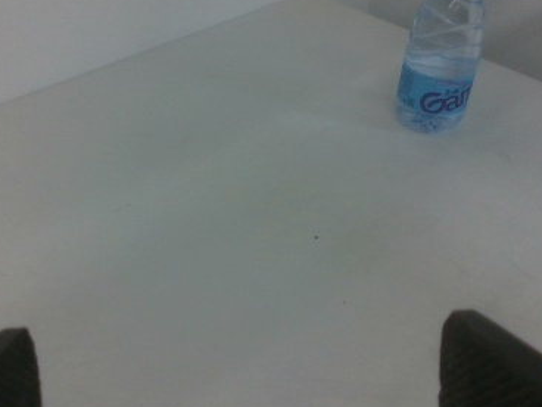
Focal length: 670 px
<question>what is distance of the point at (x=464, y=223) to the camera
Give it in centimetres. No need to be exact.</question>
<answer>about 56cm</answer>
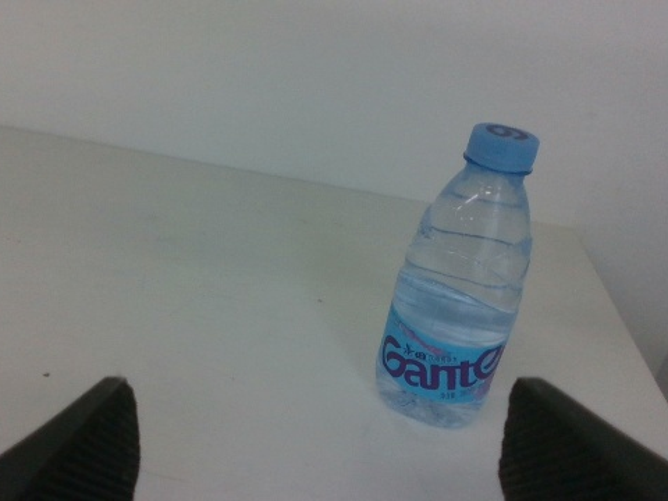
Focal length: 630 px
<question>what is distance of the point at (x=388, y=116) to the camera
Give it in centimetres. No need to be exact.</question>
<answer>about 62cm</answer>
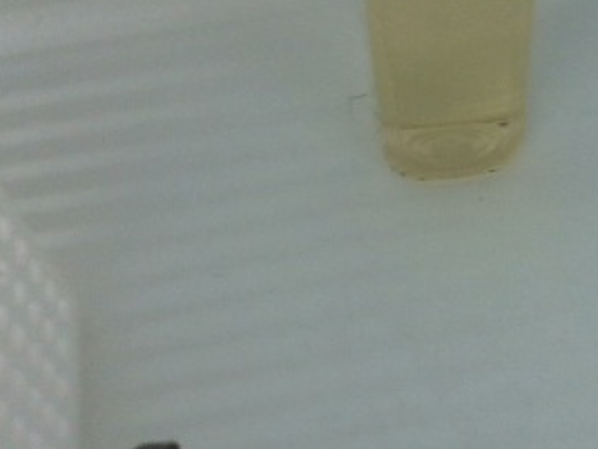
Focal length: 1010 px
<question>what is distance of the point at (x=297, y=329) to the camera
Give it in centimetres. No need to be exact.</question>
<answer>about 40cm</answer>
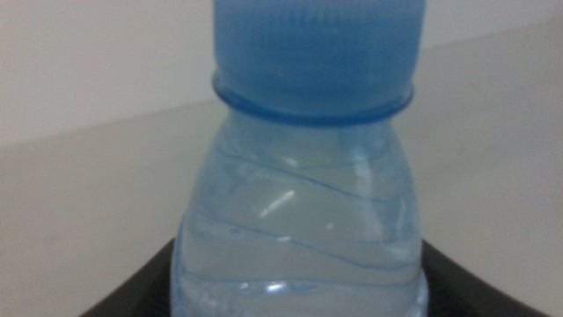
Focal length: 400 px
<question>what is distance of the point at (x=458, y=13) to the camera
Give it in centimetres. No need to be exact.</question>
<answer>about 54cm</answer>
